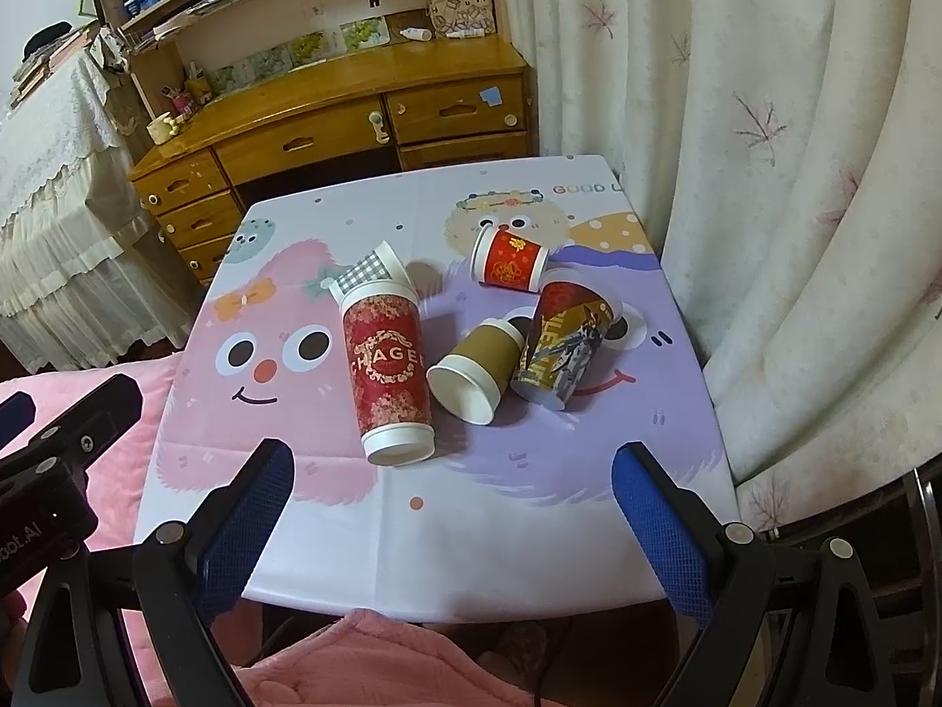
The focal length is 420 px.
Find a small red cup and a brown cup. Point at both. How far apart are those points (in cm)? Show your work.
Small red cup: pixel (512, 260), depth: about 47.5 cm
Brown cup: pixel (478, 368), depth: about 37.8 cm
Difference across the image: about 12.6 cm
Depth difference = 47.5 - 37.8 = 9.7 cm
Straight-line distance = sqrt(difference across the image^2 + depth difference^2) = sqrt(12.6^2 + 9.7^2) = 15.9 cm
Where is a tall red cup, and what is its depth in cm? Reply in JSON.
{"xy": [388, 368], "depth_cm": 38.7}
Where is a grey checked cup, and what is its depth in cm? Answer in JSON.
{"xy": [367, 270], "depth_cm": 48.6}
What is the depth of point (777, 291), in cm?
26.0
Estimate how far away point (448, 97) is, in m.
0.930
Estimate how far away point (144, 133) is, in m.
1.068
